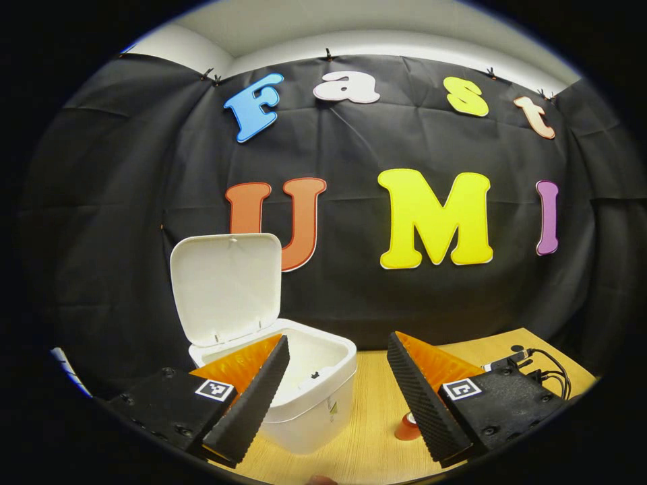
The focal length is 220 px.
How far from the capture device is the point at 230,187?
2.008ft

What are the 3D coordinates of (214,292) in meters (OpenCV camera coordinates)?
(-0.150, 0.075, 0.261)

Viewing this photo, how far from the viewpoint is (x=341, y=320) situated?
22.00 inches

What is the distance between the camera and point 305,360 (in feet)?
1.111

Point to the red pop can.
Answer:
[408,426]

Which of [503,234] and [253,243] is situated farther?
[503,234]

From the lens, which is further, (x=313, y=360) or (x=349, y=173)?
(x=349, y=173)

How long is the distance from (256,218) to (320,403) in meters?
0.530

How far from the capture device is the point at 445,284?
51.1 cm

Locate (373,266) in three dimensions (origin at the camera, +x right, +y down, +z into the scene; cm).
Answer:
(12.7, 7.0, 54.0)

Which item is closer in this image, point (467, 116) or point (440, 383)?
point (440, 383)

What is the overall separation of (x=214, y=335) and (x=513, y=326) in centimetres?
91.3

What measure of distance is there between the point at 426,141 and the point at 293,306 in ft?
2.185

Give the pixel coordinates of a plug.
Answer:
(535,376)

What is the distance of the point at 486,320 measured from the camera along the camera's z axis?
514 mm

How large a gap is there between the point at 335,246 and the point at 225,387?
50.2cm

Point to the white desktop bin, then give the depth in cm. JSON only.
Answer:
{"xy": [311, 397], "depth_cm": 18.1}

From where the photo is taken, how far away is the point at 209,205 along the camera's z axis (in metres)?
0.613

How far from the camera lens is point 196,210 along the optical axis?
0.609 metres

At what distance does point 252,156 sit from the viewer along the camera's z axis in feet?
2.006
